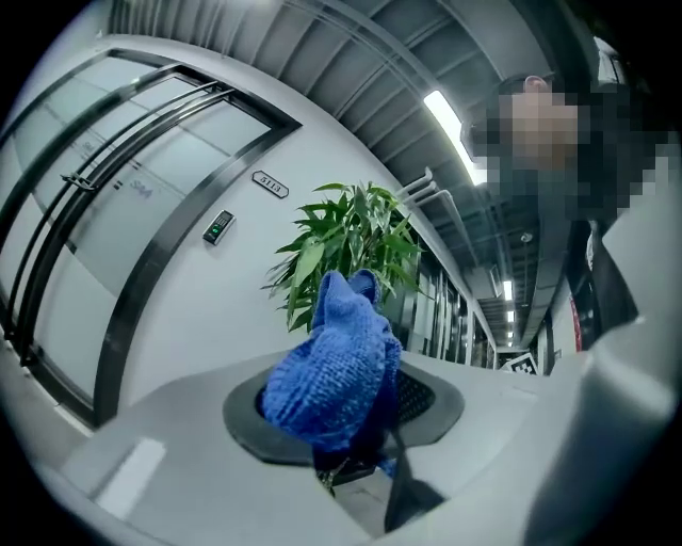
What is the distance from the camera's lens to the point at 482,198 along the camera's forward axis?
1781mm

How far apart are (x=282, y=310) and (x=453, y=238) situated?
10.188 feet

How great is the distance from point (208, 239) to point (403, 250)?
87.8 centimetres

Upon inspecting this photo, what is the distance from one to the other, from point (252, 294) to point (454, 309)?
321.1cm

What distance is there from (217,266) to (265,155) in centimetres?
85.7

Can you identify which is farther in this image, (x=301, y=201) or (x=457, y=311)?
(x=457, y=311)

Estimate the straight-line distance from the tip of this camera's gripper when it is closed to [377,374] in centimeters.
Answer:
4.4

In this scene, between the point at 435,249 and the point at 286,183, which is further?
the point at 435,249

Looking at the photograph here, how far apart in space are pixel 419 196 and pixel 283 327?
2.080 metres

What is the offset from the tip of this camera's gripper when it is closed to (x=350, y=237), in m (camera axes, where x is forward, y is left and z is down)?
(0.388, -0.026, -0.154)

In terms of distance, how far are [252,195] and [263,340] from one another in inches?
32.93

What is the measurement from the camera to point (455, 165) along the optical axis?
1622 mm

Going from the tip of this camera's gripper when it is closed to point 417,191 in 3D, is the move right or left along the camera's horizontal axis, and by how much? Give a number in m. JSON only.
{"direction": "right", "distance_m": 1.032}

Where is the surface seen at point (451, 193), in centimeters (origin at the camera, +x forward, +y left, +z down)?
(196.5, -166.2, -112.4)

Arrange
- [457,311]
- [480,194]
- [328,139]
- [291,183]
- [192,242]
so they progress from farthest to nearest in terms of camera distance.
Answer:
[457,311] > [480,194] > [328,139] > [291,183] > [192,242]

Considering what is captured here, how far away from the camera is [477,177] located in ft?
4.568

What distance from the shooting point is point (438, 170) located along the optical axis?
177.6 centimetres

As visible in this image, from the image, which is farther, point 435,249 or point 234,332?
point 435,249

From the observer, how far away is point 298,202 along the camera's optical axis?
3.419ft

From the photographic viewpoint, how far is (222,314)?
0.656 meters

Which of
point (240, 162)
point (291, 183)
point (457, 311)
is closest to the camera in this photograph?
point (240, 162)

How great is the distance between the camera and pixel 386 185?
1839mm

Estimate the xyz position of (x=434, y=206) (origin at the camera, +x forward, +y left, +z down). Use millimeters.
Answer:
(2245, -1516, -1005)

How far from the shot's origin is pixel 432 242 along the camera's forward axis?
231.2cm

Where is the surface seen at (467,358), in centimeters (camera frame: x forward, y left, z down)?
(265.4, -277.0, 194.0)

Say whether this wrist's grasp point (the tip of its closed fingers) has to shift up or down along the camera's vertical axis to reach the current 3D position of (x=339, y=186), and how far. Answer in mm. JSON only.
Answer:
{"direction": "up", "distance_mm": 458}

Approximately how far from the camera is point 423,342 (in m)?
1.763
